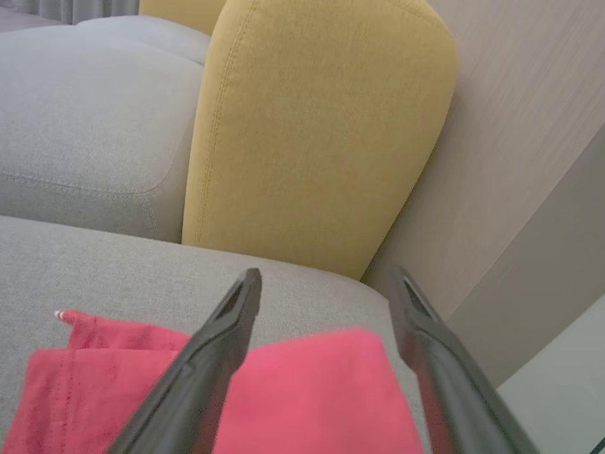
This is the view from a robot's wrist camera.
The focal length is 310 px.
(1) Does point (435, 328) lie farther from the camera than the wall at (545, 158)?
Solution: no
